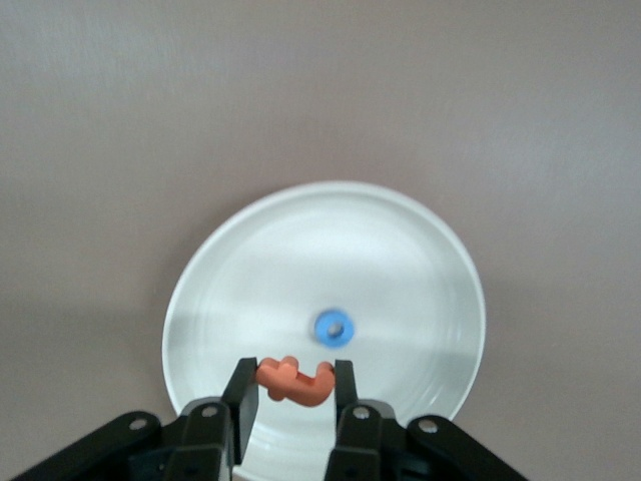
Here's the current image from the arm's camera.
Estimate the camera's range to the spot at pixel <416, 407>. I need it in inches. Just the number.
10.4
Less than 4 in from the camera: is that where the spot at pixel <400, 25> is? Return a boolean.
false
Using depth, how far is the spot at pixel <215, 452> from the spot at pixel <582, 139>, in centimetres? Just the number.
29.1
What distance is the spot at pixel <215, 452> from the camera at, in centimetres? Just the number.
9.3
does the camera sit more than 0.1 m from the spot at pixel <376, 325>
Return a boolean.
true
